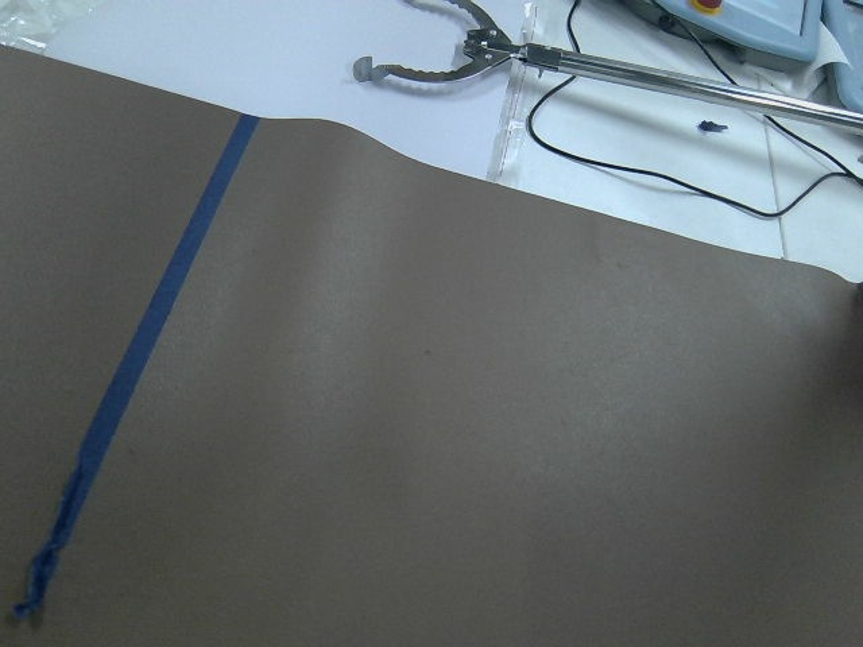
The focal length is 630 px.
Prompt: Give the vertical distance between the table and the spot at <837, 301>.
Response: 0.0 cm

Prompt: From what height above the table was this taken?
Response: 25.7 cm

